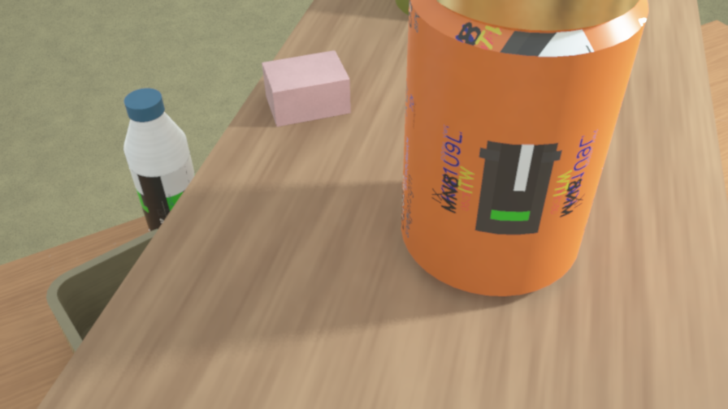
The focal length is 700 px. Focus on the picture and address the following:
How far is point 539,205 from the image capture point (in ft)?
0.84

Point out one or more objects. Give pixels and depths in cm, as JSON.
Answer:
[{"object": "bottle", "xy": [156, 155], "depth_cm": 58.1}, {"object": "block", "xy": [306, 88], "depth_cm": 37.5}]

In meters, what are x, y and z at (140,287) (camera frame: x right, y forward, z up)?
(-0.097, 0.304, -0.036)

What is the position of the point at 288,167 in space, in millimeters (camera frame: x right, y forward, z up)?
(-39, 361, 19)

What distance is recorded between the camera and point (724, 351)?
277 millimetres

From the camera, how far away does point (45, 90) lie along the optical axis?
2.13 meters

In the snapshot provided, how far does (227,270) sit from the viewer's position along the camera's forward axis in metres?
0.31

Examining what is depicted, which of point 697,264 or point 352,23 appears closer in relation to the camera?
point 697,264

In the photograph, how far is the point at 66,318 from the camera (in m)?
0.52

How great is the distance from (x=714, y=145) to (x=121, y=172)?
66.77 inches

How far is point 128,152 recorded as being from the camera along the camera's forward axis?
58.6 centimetres

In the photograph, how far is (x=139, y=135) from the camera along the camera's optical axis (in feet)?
1.89

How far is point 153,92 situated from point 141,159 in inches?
2.20

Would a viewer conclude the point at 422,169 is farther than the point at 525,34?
Yes

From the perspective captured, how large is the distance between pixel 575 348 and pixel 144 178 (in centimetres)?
42.5

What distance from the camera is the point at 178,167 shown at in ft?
1.96

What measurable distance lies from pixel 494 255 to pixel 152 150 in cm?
38.5

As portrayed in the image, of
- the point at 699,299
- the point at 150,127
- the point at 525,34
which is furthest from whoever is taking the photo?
the point at 150,127
